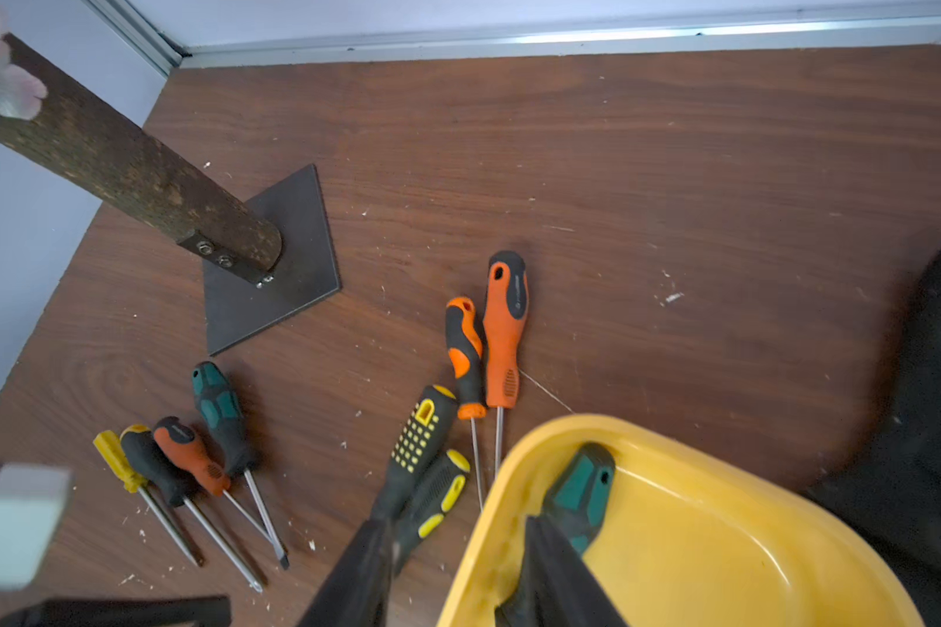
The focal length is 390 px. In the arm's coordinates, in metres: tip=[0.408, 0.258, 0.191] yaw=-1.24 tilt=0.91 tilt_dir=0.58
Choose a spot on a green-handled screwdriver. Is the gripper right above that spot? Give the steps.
Green-handled screwdriver: pixel (576, 497)
Going straight down, the gripper lands at: (534, 519)
Gap right in the picture ≈ 0.027 m
Gap up in the picture ≈ 0.011 m
Picture right, in the arm's axes = (cos(yaw), sin(yaw)) = (cos(-1.24), sin(-1.24)) = (0.325, -0.946)
Picture up, in the arm's axes = (-sin(yaw), cos(yaw)) = (0.946, 0.325)
Move = gap right × picture right + gap up × picture up = 0.027 × (0.325, -0.946) + 0.011 × (0.946, 0.325) = (0.019, -0.022) m
New position = tip + move = (0.408, 0.258) + (0.019, -0.022) = (0.427, 0.236) m
Length of the move = √(0.019² + (-0.022)²) = 0.029 m
Lined up (within 0.02 m)? 0.029 ≥ 0.02, so no
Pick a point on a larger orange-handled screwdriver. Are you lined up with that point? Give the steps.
Larger orange-handled screwdriver: pixel (506, 295)
Going straight down, the gripper lands at: (534, 519)
Gap right in the picture ≈ -0.004 m
Gap up in the picture ≈ 0.130 m
Picture right, in the arm's axes = (cos(yaw), sin(yaw)) = (cos(-1.24), sin(-1.24)) = (0.325, -0.946)
Picture up, in the arm's axes = (-sin(yaw), cos(yaw)) = (0.946, 0.325)
Move = gap right × picture right + gap up × picture up = -0.004 × (0.325, -0.946) + 0.130 × (0.946, 0.325) = (0.122, 0.046) m
New position = tip + move = (0.408, 0.258) + (0.122, 0.046) = (0.530, 0.304) m
Length of the move = √(0.122² + 0.046²) = 0.130 m
Lined up (within 0.02 m)? 0.130 ≥ 0.02, so no
